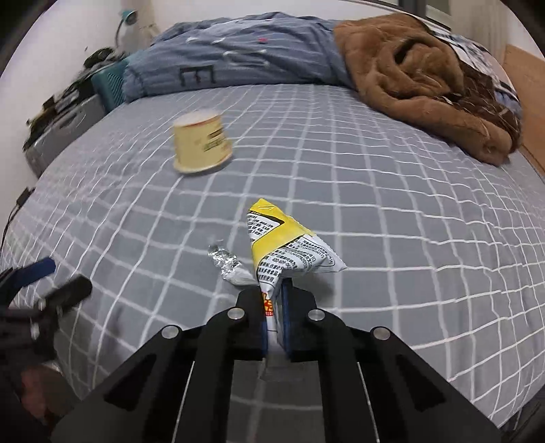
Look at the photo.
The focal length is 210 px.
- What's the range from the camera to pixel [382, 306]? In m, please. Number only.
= 0.143
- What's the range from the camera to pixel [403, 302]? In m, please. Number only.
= 0.143
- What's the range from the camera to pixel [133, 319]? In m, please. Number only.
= 0.135
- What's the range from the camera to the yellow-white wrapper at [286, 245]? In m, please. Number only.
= 0.102
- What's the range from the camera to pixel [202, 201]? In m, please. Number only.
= 0.226
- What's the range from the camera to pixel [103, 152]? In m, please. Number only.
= 0.355
